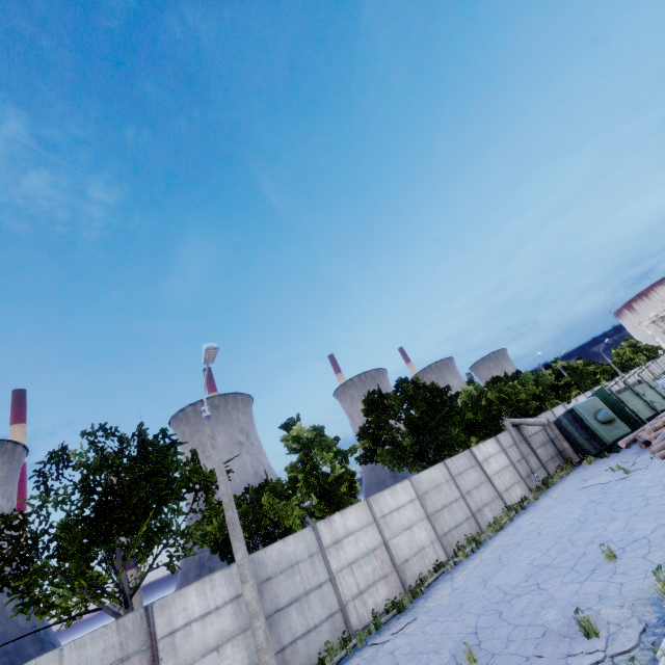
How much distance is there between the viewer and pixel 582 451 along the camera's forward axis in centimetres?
2231

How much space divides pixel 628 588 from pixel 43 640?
90.4 metres

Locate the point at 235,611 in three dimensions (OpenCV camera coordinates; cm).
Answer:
(-307, 882, 1051)

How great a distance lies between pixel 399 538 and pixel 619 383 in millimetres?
69881

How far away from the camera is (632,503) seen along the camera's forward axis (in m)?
11.5

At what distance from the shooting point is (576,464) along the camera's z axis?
22.1 metres

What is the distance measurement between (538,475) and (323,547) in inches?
644

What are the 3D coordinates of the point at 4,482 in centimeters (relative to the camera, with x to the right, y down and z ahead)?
(-6741, 3088, 6838)

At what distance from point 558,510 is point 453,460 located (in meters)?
5.39

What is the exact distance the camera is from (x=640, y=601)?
652 cm

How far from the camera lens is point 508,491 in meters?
19.5

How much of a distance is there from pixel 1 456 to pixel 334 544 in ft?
298

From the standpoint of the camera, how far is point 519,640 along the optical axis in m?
7.12

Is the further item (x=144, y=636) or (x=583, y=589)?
(x=144, y=636)

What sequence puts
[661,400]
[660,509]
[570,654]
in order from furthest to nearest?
1. [661,400]
2. [660,509]
3. [570,654]

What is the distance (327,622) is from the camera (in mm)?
11500

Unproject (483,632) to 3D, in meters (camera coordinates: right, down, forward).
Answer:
(3.67, 7.28, 8.07)

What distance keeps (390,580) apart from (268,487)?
7.47m

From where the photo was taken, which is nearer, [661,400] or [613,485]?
[613,485]

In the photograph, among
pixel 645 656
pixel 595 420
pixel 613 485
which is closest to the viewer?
pixel 645 656

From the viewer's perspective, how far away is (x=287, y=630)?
10.9m

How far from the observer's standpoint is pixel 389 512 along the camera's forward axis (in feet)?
49.4

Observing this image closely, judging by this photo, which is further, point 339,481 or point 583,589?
point 339,481
